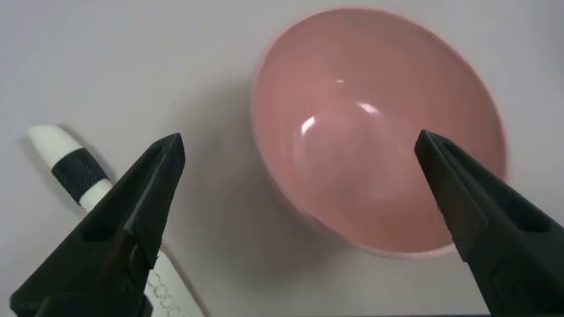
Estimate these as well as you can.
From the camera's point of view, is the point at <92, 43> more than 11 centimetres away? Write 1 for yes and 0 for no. 1
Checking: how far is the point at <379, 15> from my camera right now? 22 centimetres
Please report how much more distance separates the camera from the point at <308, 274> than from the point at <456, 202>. 12 centimetres
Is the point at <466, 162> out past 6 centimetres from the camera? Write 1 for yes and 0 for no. 1
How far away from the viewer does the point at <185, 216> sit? 22 centimetres
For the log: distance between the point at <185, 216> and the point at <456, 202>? 17 centimetres
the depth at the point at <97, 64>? 25 centimetres
